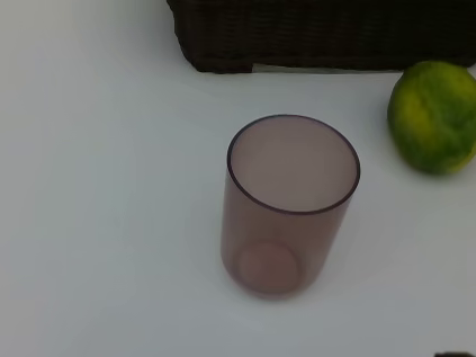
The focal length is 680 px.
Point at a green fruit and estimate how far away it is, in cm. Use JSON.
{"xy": [437, 118], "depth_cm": 43.0}
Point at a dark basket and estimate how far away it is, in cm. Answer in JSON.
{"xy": [337, 24], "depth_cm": 48.1}
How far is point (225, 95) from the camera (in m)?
0.518
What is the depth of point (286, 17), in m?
0.474
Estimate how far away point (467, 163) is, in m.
0.476
